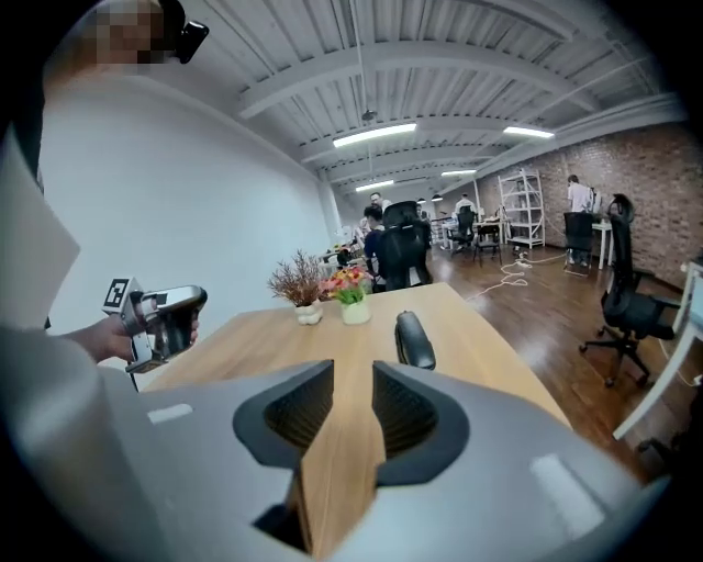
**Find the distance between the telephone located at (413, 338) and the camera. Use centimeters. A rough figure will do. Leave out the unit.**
34

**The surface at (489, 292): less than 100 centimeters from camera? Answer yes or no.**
No

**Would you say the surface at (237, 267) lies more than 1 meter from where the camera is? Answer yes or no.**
Yes

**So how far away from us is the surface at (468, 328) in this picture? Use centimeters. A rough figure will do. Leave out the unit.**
39

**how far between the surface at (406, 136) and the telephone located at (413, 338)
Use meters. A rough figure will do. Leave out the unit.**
4.28

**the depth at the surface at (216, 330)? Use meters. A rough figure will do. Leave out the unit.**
0.72

